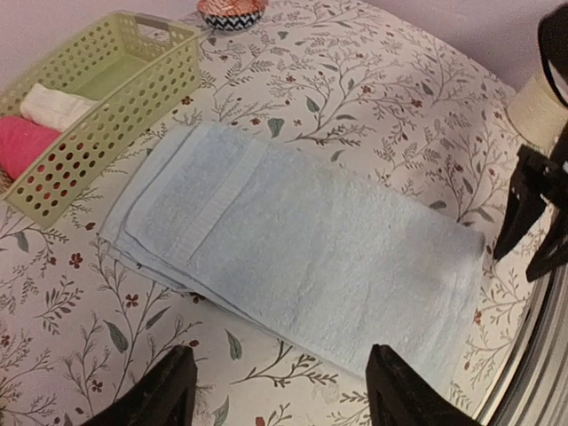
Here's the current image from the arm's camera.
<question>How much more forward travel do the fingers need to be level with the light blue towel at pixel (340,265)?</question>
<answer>6.1 inches</answer>
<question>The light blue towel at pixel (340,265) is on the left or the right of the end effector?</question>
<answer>Right</answer>
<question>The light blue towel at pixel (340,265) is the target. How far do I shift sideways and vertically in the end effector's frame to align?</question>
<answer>2.0 inches right / 2.8 inches down</answer>
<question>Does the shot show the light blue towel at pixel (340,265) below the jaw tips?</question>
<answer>No</answer>
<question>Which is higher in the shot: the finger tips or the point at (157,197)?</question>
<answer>The point at (157,197)</answer>
